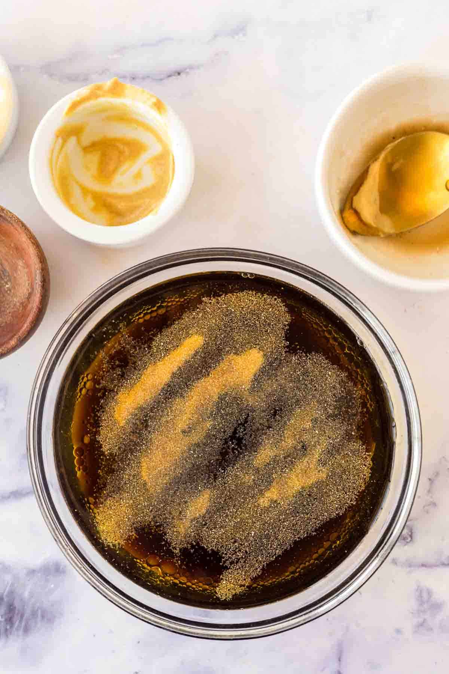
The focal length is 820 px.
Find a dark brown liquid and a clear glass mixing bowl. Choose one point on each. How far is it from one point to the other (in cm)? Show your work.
Dark brown liquid: at (151, 539), depth ≈ 36.1 cm
Clear glass mixing bowl: at (275, 609), depth ≈ 36.3 cm
Difference across the image ≈ 6.3 cm
Depth difference = 36.3 - 36.1 = 0.2 cm
Straight-line distance = sqrt(difference across the image^2 + depth difference^2) = sqrt(6.3^2 + 0.2^2) = 6.3 cm
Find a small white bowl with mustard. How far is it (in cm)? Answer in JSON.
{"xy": [111, 163], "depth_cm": 36.7}
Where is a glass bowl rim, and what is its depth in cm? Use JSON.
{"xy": [118, 593], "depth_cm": 36.2}
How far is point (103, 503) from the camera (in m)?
0.362
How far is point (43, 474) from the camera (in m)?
0.367
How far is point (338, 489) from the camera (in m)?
0.356
